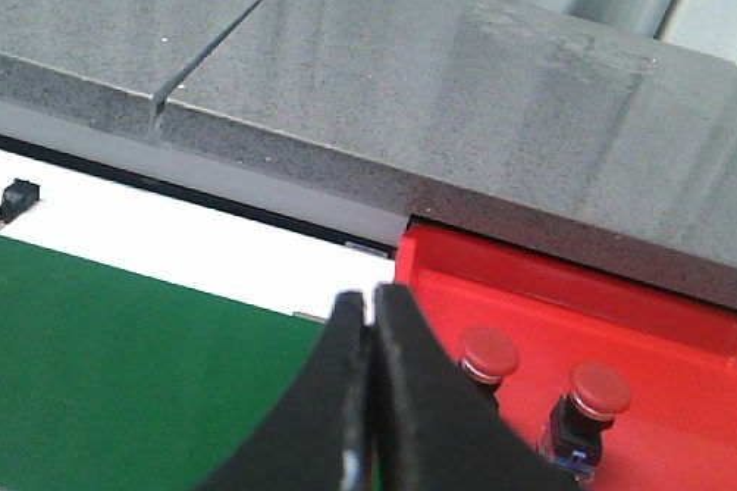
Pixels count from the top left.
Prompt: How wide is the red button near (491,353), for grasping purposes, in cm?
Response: 3.5 centimetres

